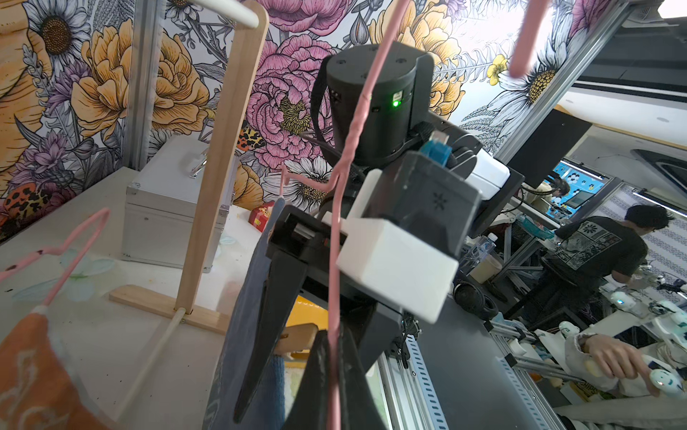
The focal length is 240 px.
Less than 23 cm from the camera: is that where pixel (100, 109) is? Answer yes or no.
No

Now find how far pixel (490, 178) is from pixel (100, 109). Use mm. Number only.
772

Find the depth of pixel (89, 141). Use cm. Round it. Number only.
52

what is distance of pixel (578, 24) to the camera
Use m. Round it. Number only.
0.65

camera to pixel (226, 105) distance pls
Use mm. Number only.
271

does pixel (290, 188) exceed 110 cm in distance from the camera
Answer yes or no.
No

